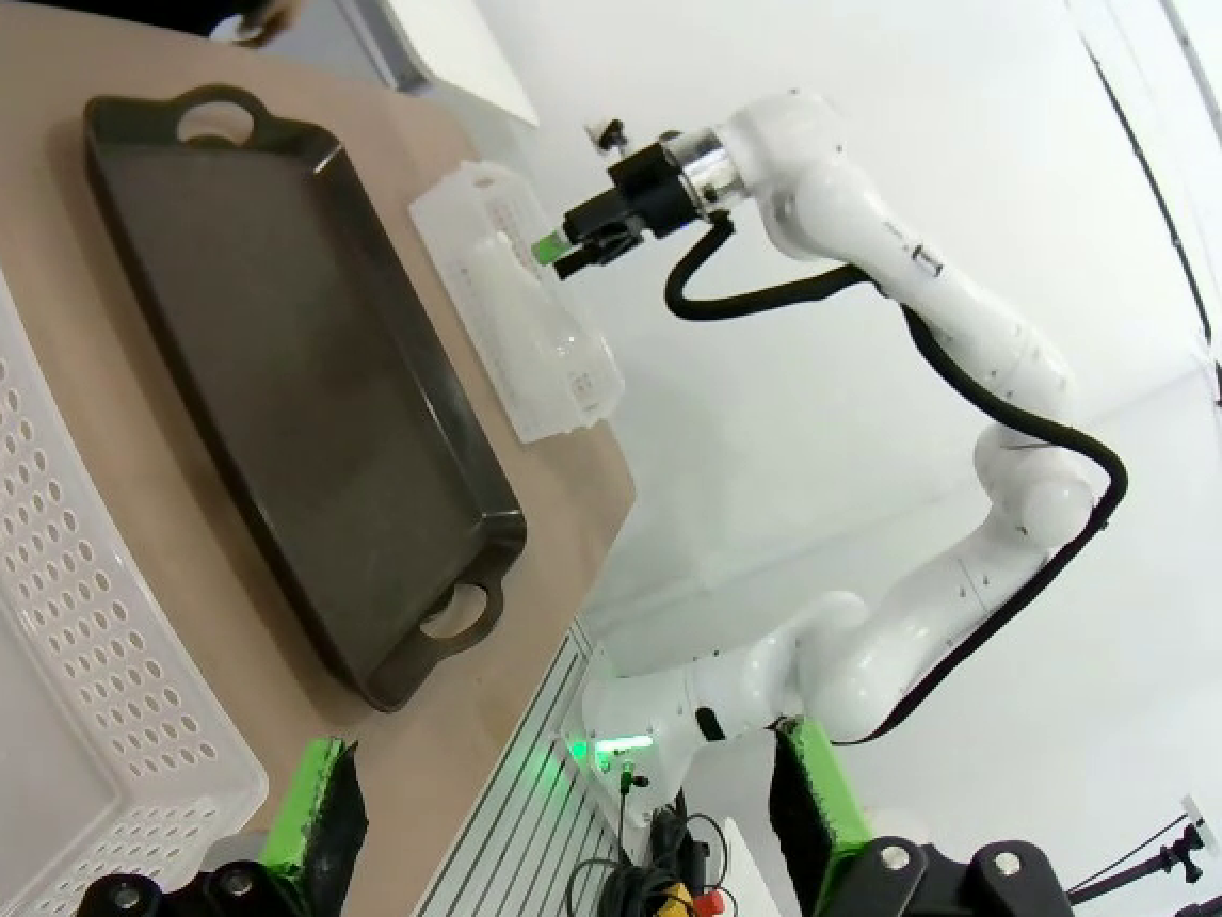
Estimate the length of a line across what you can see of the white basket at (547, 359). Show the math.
True span: about 27.8 cm
Edge pixels: (457, 171), (581, 427)
Span in the image = sqrt((581 - 457)^2 + (427 - 171)^2) = 284 px
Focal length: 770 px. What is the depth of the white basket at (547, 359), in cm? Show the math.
Depth = focal length * true span / span in the image = 770 * 27.8 / 284 = 75.4 cm
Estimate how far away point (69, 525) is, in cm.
23.6
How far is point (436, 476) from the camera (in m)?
0.601
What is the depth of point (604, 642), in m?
1.908
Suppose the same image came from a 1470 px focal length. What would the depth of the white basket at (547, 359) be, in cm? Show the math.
Depth = focal length * true span / span in the image = 1470 * 27.8 / 284 = 143.9 cm
